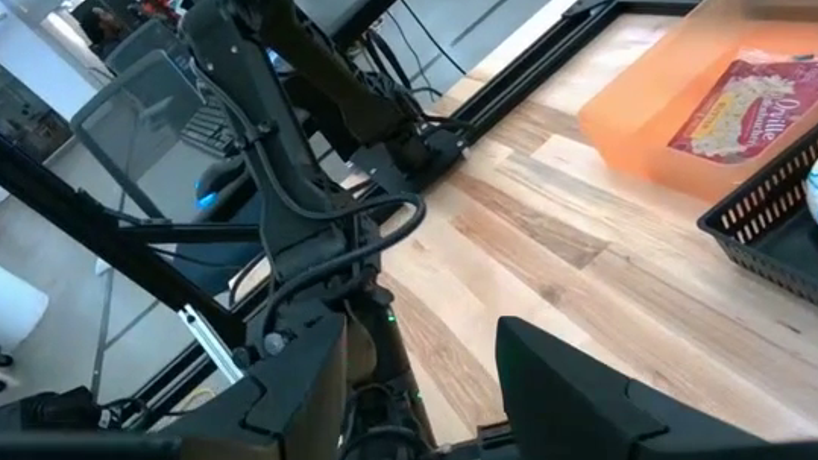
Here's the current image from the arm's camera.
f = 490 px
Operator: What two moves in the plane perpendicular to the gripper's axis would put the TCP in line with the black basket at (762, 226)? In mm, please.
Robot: 295 millimetres to the right, 62 millimetres down
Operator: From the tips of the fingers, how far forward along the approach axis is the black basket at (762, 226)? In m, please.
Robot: About 0.275 metres
